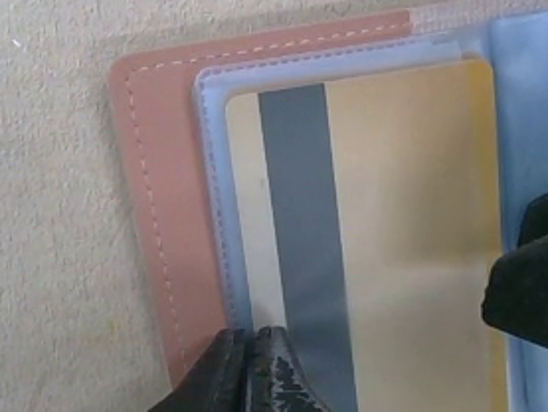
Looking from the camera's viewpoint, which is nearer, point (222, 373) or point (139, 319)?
point (222, 373)

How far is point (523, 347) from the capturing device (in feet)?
0.55

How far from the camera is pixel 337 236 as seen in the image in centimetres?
15.2

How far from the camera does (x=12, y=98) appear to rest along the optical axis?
0.14 m

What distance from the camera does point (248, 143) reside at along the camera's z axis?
0.477ft

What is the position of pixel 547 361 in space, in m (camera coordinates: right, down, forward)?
(0.060, 0.034, 0.167)

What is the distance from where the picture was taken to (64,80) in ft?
0.46

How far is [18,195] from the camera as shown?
0.466ft

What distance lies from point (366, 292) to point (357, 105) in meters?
0.04

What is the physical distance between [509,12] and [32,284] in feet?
0.36

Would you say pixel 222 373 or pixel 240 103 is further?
pixel 240 103

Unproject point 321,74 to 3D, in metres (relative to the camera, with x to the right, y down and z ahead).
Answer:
(0.009, -0.025, 0.148)

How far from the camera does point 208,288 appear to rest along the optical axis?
0.15m

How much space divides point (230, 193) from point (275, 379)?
4.6cm

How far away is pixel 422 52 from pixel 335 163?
0.03 metres

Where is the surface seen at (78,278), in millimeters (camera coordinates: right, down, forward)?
(-37, 14, 147)

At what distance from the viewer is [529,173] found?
0.16 meters

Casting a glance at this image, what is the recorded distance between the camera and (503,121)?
15.5cm

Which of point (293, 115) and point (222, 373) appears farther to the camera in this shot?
point (293, 115)

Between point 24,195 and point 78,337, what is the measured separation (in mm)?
29

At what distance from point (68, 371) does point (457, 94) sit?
9.3 centimetres
